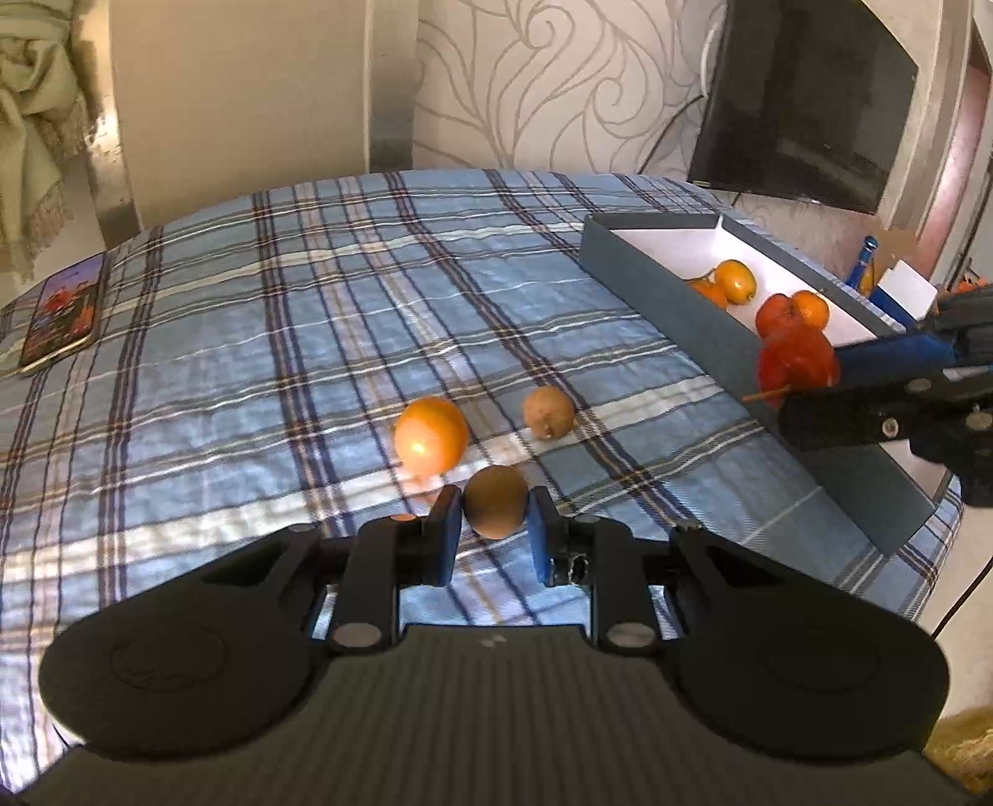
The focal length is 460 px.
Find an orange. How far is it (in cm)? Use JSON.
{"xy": [432, 432], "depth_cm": 17.9}
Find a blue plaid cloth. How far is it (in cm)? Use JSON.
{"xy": [270, 331], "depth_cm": 25.3}
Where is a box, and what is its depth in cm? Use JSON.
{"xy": [691, 247], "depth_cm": 37.4}
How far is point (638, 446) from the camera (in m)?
0.213
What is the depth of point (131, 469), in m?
0.169
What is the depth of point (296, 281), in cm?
29.5
